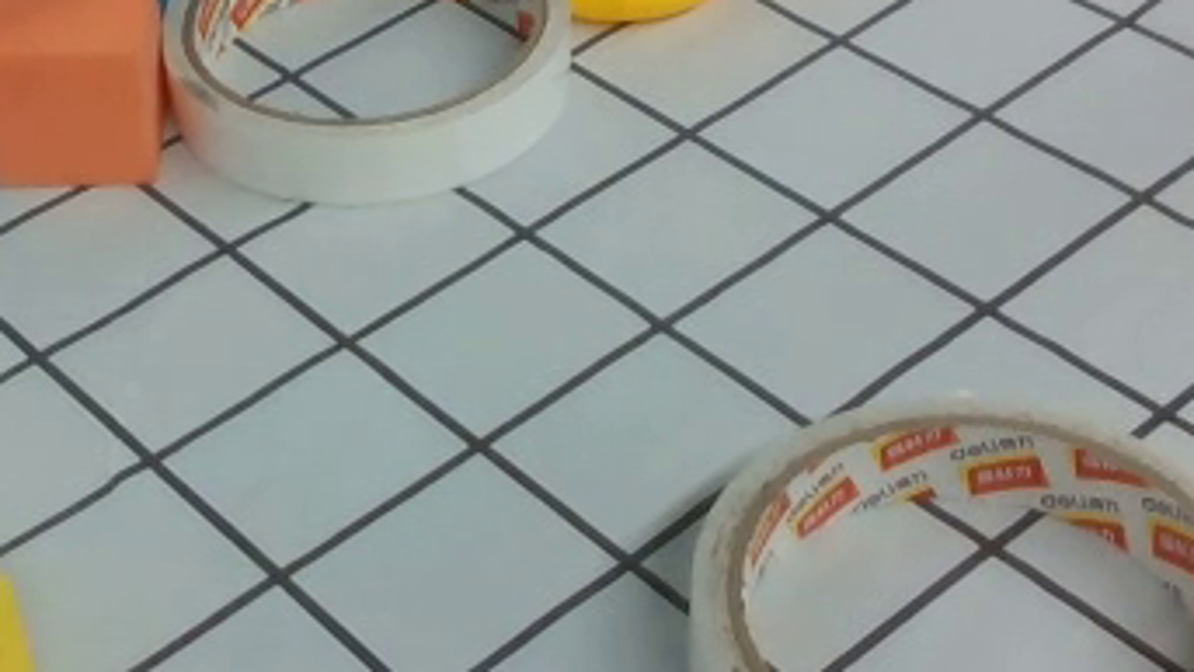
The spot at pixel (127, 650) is 0 mm above the table.
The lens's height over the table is 279 mm.
